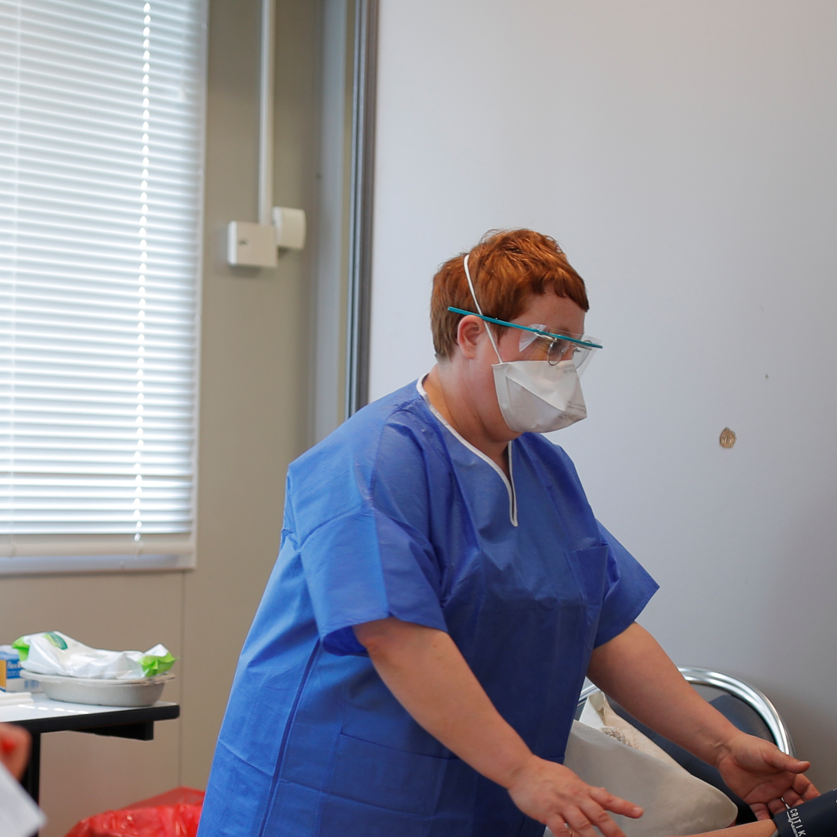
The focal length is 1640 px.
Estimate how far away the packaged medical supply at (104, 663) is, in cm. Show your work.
Endpoints: (14, 644), (173, 665)
Physical span ≈ 29.3 cm
Span in the image = √((173 - 14)² + (665 - 644)²) = 160 px
Distance from the camera = focal length · physical span / span in the image = 1640 · 29.3 / 160 = 300.3 cm
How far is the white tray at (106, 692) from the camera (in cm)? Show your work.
Endpoints: (27, 679), (168, 684)
Physical span ≈ 25.0 cm
Span in the image = √((168 - 27)² + (684 - 679)²) = 141 px
Distance from the camera = focal length · physical span / span in the image = 1640 · 25.0 / 141 = 290.8 cm
